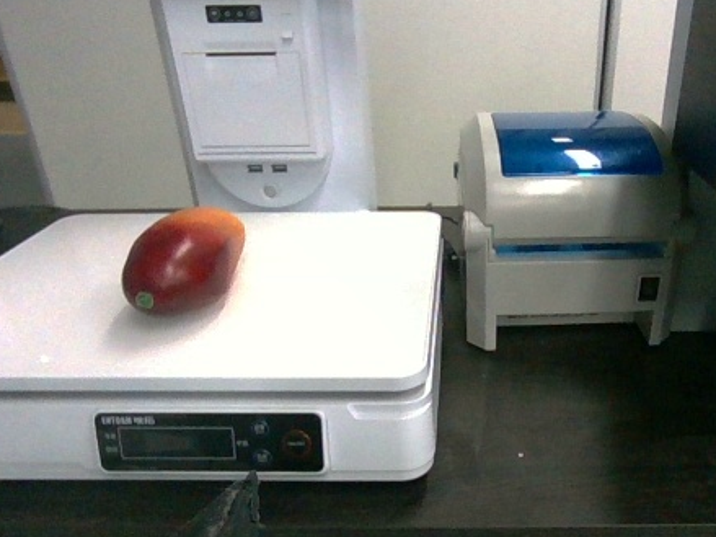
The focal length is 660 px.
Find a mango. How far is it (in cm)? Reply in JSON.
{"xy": [181, 260], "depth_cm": 39.8}
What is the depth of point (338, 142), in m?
0.65
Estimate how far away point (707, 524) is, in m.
0.39
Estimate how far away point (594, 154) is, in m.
0.50
